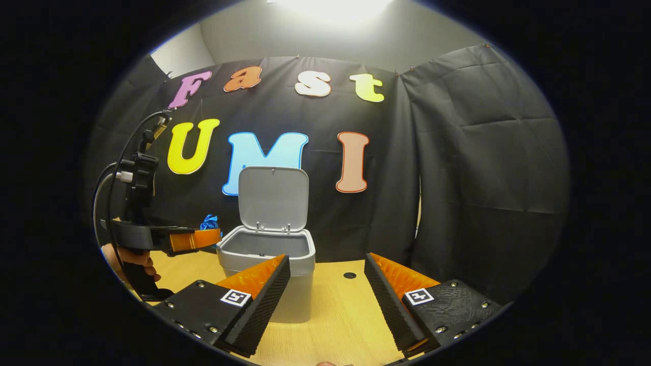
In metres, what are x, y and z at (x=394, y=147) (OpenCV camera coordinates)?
(0.329, -0.228, 0.724)

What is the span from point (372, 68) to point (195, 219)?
4.632ft

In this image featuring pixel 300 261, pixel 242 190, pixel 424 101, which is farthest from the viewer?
pixel 424 101

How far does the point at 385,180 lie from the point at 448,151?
34.0 cm

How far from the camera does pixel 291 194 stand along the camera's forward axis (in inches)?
16.49

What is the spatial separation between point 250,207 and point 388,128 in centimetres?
74.0

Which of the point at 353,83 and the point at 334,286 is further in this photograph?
the point at 353,83

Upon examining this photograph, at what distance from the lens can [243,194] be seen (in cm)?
39.2

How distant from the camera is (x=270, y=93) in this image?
0.627 meters

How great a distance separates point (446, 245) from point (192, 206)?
1145 mm

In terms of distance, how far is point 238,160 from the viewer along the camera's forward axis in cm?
58.0

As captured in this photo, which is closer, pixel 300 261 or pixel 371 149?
pixel 300 261

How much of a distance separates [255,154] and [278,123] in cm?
18.6

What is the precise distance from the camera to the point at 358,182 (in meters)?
0.712

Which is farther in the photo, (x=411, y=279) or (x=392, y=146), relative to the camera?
(x=392, y=146)

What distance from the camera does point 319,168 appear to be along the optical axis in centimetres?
66.2

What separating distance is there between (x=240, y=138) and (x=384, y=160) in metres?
0.665

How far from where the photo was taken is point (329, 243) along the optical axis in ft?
2.351

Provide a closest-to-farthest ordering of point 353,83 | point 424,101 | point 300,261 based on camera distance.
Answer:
1. point 300,261
2. point 424,101
3. point 353,83

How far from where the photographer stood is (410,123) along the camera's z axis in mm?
699

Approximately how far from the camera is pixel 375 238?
0.755 m

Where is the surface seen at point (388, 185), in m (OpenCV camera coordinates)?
(0.289, -0.015, 0.735)

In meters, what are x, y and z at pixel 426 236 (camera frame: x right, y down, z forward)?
(0.445, 0.247, 0.604)
